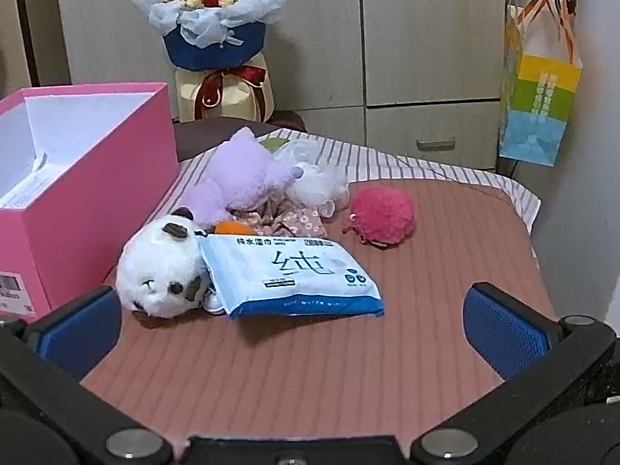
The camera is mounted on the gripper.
<question>To end up at the flower bouquet @ <216, 8>, does the blue-white wipes pack @ <291, 272> have to move farther from the camera or closer to it?</question>
<answer>Farther.</answer>
<question>Direction check: does moving the open pink box @ <12, 229> to the purple plush @ <237, 176> mean going left or right in the image?</question>
<answer>Right.</answer>
<question>hey, quick one: if someone slid the flower bouquet @ <216, 8> over to the red pompom @ <384, 215>, would it be getting closer to the camera or farther from it?</question>
<answer>Closer.</answer>
